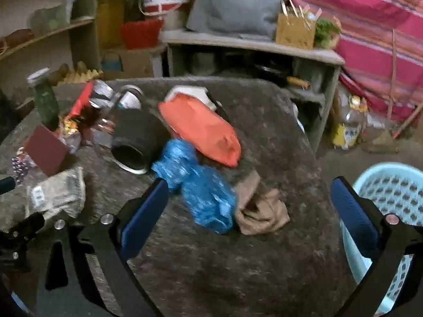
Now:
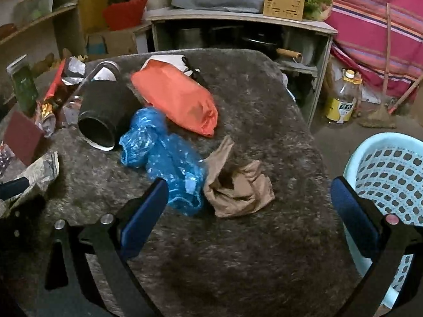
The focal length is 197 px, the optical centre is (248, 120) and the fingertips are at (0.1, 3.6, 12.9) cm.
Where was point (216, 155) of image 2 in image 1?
[245, 186]
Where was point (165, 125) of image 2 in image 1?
[196, 156]
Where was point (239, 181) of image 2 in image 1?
[263, 206]
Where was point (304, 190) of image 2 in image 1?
[312, 213]
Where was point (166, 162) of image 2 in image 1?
[202, 190]
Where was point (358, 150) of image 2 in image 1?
[359, 178]
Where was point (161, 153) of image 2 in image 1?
[195, 181]
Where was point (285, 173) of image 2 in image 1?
[297, 199]
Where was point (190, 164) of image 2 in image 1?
[224, 193]
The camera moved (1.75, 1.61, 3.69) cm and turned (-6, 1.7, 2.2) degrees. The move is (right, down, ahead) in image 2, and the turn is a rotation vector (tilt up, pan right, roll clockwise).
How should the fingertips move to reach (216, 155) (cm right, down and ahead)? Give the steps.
Same point in image 1: (245, 186)
Lens distortion: small
With the camera's turn undone = (245, 186) rotated by (6, -1.7, -2.2) degrees = (241, 164)
Disparity in x = 241 - 216 = 25 px
Pixels from centre = 241 - 248 = -7 px
Depth = (focal length × move right - pixels from centre × move ahead) / disparity = (197 × 1.75 - (-7) × 3.69) / 25 = (344.75 - (-25.83)) / 25 = 370.58 / 25 = 14.8 cm
Right of the camera = (x - centre x) × depth / focal length = (216 - 248) × 14.8 / 197 = -2.4 cm
Down from the camera = (y - centre y) × depth / focal length = (155 - 120) × 14.8 / 197 = 2.6 cm
Offset = (right, down, depth) - fingertips = (-2.4, 2.6, 14.8) - (0.1, 3.6, 12.9) = (-2.5, -1.0, 1.9) cm
Between the fingers? no
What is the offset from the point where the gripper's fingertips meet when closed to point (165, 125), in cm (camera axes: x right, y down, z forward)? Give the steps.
Same point in image 1: (196, 156)
Lens distortion: too large to triangulate
Depth by eye ≈ 18.8 cm
Right of the camera ≈ -8.4 cm
Down from the camera ≈ 0.5 cm
Offset = (right, down, depth) - fingertips = (-8.4, 0.5, 18.8) - (0.1, 3.6, 12.9) = (-8.5, -3.1, 5.9) cm
Between the fingers? no
